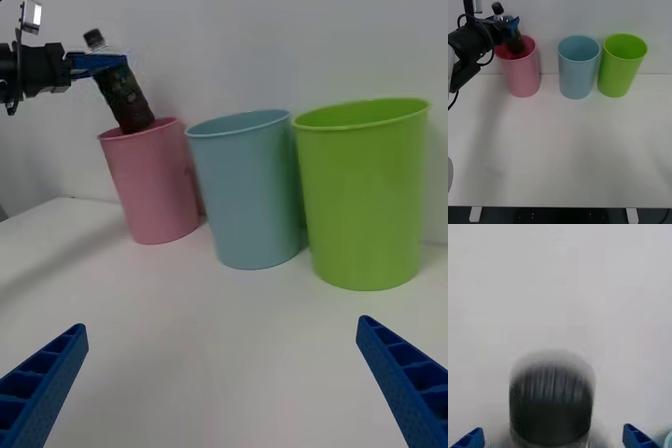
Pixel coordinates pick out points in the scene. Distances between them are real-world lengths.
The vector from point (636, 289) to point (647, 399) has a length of one hundred forty-one millimetres.
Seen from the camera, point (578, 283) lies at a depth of two hundred seven millimetres.
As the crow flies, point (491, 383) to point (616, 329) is one hundred twenty-eight millimetres.
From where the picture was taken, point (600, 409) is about two hundred sixty-seven millimetres away.
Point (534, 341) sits two hundred seven millimetres from the camera.
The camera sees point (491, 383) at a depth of two hundred four millimetres.
